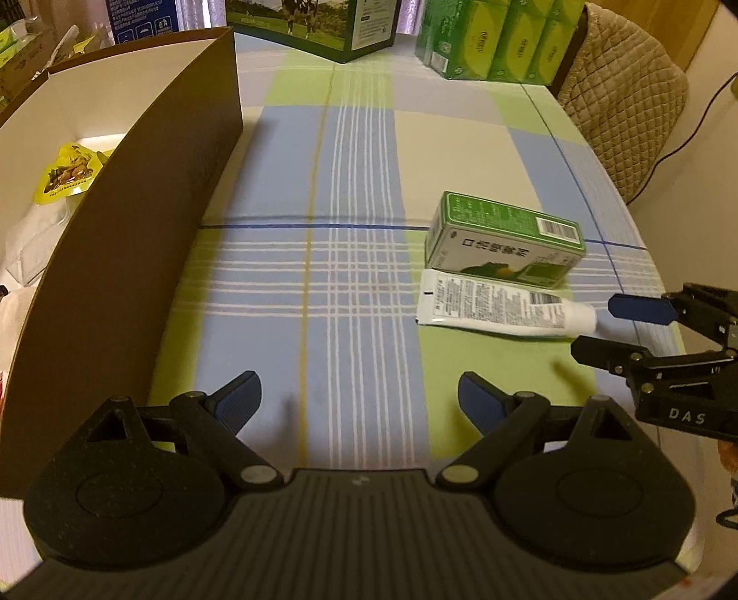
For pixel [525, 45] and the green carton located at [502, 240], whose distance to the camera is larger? Pixel [525, 45].
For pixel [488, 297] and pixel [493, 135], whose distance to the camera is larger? Pixel [493, 135].
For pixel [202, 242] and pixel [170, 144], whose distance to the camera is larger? Pixel [202, 242].
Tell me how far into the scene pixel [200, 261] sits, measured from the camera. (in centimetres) 23.6 cm.
